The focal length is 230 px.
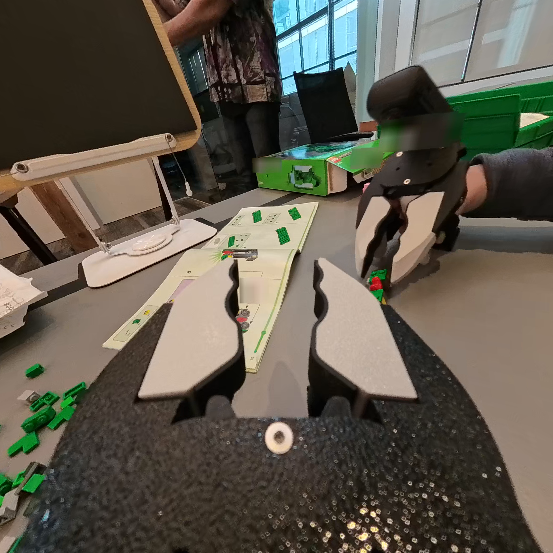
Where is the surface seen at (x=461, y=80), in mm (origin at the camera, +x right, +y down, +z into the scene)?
(2424, -2567, 3044)

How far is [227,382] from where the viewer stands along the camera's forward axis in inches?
2.76

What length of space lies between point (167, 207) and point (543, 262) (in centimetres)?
186.7

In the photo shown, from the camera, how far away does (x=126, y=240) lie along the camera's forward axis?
0.505 meters

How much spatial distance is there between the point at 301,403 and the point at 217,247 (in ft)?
0.958

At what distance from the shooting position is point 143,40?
14.08 inches

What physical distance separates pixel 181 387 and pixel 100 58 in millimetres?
489

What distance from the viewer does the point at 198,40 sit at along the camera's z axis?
4.068 meters

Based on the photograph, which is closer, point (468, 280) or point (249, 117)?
point (468, 280)

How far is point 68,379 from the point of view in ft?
0.708

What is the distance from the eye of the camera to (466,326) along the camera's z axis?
19.1 cm

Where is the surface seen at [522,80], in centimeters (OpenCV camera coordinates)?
(279.7, -222.2, 263.4)

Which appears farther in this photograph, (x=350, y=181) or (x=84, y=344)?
(x=350, y=181)

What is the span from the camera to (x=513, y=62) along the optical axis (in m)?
2.675

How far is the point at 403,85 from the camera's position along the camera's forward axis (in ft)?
0.584

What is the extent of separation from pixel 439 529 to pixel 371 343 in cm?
4.3

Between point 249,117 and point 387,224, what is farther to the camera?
point 249,117

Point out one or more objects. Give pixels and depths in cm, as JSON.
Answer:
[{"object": "green box", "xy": [296, 175], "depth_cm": 54.9}, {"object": "standing person", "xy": [242, 59], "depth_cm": 115.4}, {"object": "white stand", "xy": [143, 251], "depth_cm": 41.8}]
